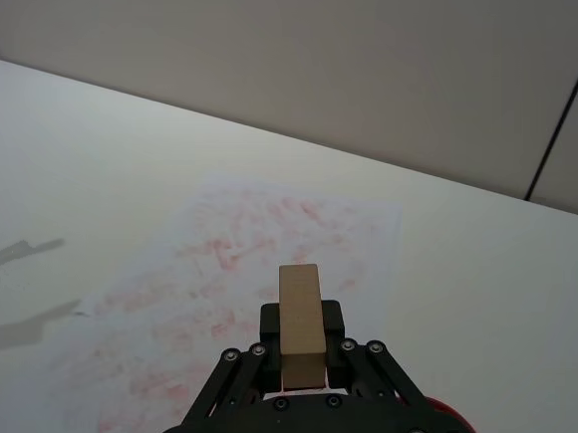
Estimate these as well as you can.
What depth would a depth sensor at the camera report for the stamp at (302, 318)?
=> 15.2 centimetres
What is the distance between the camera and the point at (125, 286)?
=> 29.0 centimetres
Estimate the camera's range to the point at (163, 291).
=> 28.8 centimetres
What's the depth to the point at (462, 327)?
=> 27.2 centimetres
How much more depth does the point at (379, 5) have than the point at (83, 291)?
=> 8.7 centimetres
